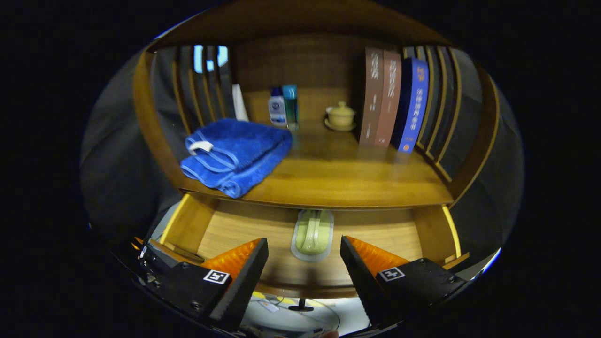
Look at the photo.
From where the picture was taken, the spot at 294,112 is about 36.9 cm away.
From the spot at 282,114 to the spot at 350,142 it is 20.7 cm.
As far as I can tell, the spot at 350,142 is 34.1 cm from the camera.
The z-distance from the camera to the spot at 282,114 is 40.1 cm.
